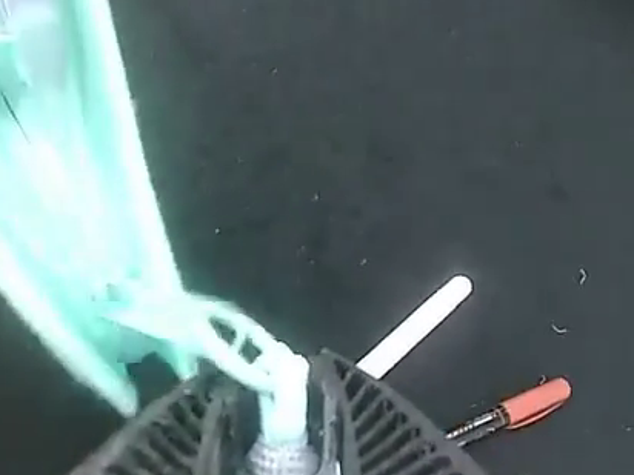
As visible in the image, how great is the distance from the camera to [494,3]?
397 millimetres

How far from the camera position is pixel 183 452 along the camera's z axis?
0.353 ft

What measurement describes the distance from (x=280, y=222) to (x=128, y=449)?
0.233m

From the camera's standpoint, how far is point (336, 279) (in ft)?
1.098

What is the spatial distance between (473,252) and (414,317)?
4.9cm

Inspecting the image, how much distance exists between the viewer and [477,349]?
13.68 inches

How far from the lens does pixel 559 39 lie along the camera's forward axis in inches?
15.93

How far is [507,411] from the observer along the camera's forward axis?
34.0 cm

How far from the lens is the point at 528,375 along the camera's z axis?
35.3 centimetres

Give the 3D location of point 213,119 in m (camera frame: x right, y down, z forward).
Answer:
(-0.049, -0.056, 0.335)

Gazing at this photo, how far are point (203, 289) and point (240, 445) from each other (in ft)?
0.652

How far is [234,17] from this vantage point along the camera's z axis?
0.350 metres

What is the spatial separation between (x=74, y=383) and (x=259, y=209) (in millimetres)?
112

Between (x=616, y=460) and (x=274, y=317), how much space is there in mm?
195

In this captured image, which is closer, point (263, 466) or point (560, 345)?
point (263, 466)

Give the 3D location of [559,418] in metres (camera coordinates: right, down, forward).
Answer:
(0.124, 0.093, 0.353)

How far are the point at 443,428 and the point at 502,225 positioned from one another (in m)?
0.110

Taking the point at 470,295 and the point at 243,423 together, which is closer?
the point at 243,423

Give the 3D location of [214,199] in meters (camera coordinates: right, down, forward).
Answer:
(-0.048, -0.018, 0.327)

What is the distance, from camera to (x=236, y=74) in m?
0.344
